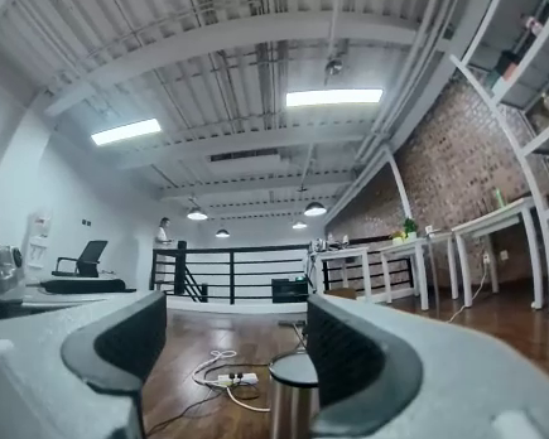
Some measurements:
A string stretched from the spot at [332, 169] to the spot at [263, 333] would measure 4.2 metres.
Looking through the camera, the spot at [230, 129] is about 3.0 metres away.
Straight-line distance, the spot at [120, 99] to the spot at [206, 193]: 3.1 metres.
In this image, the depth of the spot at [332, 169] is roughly 4.8 metres.
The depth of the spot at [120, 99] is 1.9 metres.
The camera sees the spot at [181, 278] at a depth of 3.6 metres.
